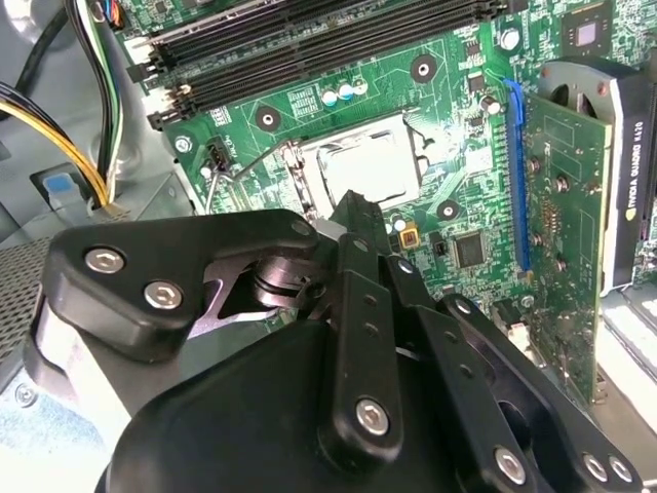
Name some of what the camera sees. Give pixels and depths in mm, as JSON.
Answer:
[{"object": "graphics card", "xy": [565, 204], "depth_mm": 165}, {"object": "cpu", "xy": [370, 168], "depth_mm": 202}]

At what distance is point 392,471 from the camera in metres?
0.06

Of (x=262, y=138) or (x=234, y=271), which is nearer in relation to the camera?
(x=234, y=271)

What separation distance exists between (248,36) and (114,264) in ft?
0.44

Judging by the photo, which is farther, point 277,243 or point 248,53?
point 248,53

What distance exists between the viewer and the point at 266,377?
70 mm

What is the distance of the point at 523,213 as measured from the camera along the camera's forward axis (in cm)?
21.1

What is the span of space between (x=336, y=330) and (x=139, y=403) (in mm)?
37

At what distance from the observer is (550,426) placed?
0.09 meters

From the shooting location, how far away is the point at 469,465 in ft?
0.21

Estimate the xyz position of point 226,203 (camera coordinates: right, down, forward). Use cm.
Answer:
(-5.4, -2.1, 21.5)

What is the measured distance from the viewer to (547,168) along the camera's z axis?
0.17 metres

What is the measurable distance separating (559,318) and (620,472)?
140 millimetres

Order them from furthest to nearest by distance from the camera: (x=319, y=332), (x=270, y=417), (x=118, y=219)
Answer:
(x=118, y=219)
(x=319, y=332)
(x=270, y=417)

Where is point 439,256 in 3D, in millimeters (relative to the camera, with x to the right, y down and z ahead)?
(65, 7, 235)

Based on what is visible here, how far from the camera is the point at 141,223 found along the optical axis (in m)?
0.09

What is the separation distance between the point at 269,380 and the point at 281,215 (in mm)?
56

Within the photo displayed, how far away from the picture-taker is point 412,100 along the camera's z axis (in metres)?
0.19
